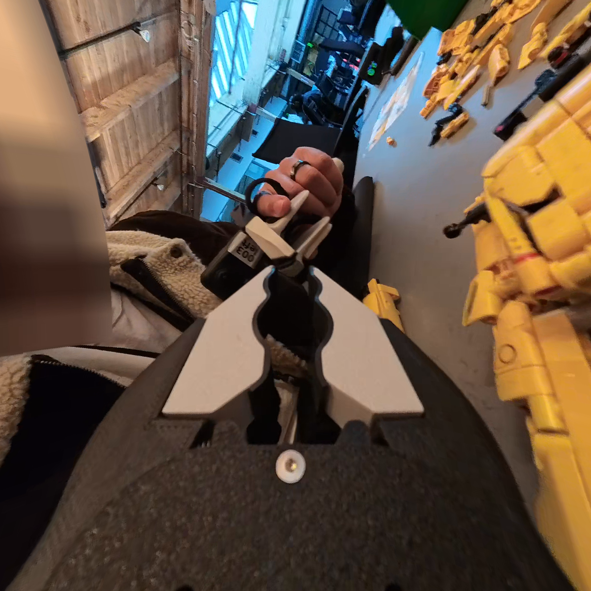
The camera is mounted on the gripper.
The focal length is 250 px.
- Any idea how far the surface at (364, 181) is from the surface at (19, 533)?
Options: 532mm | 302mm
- 532mm
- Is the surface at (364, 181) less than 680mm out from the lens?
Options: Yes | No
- Yes
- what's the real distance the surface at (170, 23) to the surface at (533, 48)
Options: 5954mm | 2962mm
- 5954mm
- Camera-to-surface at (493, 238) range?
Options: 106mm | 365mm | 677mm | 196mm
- 106mm
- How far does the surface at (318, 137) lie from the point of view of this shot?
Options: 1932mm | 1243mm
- 1243mm
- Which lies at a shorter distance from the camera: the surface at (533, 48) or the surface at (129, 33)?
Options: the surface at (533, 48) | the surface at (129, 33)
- the surface at (533, 48)
